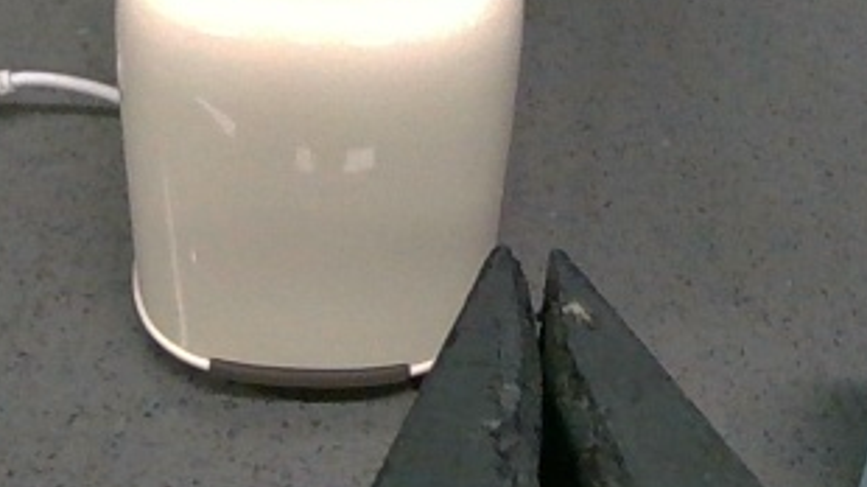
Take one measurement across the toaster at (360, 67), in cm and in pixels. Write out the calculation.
Actual size ≈ 12.0 cm
Edges: (118, 67), (516, 67)
Size in pixels = 516 - 118 = 398 px
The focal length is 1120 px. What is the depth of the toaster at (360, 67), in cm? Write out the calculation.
Depth = focal length * actual size / size in pixels = 1120 * 12.0 / 398 = 33.8 cm
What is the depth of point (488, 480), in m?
0.070
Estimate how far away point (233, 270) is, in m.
0.362
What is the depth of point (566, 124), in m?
0.548
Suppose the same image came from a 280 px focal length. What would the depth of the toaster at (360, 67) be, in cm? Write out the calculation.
Depth = focal length * actual size / size in pixels = 280 * 12.0 / 398 = 8.4 cm
